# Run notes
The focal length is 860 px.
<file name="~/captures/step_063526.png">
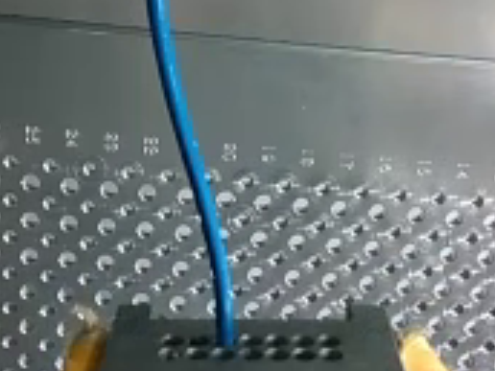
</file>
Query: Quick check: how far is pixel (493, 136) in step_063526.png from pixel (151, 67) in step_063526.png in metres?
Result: Around 0.175 m
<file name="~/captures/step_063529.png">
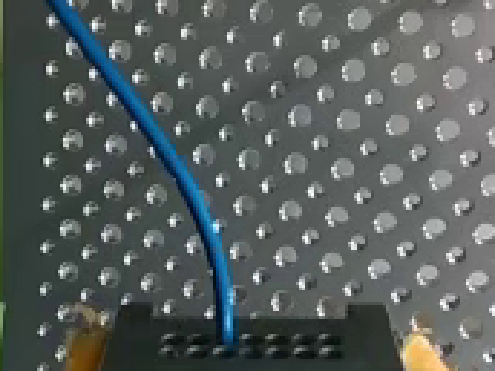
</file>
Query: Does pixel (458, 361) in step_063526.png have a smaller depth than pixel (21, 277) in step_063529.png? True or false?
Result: False
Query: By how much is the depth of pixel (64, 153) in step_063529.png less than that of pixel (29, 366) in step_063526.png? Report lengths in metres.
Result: 0.083 m
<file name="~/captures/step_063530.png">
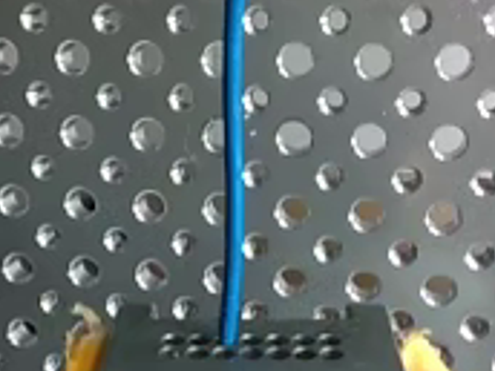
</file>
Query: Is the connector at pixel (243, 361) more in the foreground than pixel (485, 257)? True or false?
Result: True
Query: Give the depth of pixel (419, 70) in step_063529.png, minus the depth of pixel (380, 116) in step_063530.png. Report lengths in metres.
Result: 0.121 m
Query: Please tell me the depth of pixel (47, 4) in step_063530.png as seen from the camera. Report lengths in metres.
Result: Around 0.234 m
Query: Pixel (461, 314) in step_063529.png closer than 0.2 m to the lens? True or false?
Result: False
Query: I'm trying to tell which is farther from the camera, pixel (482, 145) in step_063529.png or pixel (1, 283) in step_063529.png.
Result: Pixel (1, 283) in step_063529.png
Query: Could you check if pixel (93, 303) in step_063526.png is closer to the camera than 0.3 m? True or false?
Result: False
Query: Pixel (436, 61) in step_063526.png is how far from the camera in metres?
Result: Around 0.433 m
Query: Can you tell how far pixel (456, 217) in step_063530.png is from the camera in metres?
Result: Around 0.231 m
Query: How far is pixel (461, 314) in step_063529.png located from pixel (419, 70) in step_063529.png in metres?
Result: Around 0.102 m
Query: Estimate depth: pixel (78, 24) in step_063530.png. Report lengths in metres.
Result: Around 0.234 m
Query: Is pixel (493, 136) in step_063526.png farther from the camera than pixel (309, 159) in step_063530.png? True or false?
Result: True
